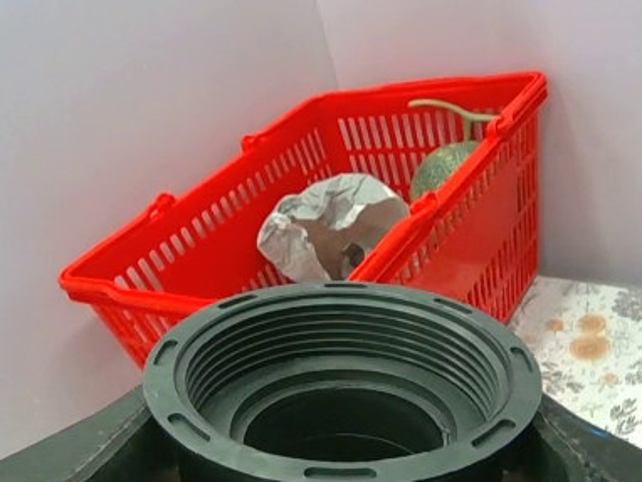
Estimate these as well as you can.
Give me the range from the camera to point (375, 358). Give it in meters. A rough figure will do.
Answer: 0.14 meters
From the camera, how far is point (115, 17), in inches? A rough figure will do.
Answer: 27 inches
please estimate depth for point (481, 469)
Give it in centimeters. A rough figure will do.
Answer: 9 centimeters
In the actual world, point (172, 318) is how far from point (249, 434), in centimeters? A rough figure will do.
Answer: 39 centimeters
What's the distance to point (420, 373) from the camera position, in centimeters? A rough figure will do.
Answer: 13 centimeters
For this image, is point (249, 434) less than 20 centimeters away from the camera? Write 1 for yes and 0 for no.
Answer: 1
